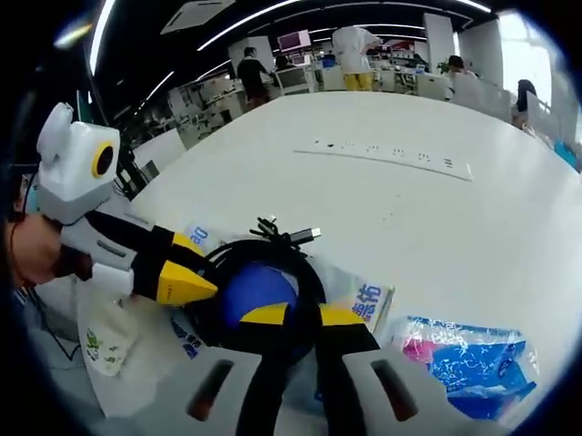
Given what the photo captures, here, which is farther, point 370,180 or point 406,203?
point 370,180

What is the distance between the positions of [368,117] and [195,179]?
1.365 ft

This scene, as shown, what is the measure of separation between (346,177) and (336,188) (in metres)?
0.03

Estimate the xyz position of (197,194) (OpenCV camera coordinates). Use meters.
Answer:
(-0.178, -0.046, 0.302)

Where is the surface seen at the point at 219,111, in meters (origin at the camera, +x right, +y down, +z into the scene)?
(-1.878, -2.598, 3.706)

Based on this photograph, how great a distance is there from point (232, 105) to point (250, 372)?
4.45 m

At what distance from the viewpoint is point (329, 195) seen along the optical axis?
221 mm

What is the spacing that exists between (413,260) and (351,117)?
38.4 centimetres

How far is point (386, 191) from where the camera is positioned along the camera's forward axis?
0.676 ft

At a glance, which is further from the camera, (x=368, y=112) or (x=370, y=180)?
(x=368, y=112)

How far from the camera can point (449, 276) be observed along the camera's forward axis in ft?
0.40

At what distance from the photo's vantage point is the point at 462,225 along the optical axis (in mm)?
148

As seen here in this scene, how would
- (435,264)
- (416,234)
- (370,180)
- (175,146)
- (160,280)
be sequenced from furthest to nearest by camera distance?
(175,146), (370,180), (416,234), (435,264), (160,280)

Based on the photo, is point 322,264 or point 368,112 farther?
point 368,112

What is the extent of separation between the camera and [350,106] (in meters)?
0.47

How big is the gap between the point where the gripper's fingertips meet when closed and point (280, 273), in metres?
0.04

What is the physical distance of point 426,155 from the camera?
241 millimetres

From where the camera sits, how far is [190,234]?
7.42 inches

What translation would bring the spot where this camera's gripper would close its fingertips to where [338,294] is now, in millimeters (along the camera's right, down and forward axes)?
(17, -2, 1)

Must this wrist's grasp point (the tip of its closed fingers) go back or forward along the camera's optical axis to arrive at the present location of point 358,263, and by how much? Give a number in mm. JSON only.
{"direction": "forward", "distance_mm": 26}

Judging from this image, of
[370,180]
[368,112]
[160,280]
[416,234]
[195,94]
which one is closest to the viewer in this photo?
[160,280]

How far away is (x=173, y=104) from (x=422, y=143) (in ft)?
19.08

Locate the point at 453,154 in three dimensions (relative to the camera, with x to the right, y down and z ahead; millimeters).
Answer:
(260, -112, 231)

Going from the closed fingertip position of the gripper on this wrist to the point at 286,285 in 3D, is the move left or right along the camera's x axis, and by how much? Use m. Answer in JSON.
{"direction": "left", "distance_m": 0.021}

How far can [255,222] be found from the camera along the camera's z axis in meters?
0.22

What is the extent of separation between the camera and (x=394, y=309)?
0.393ft

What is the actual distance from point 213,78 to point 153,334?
235.11 inches
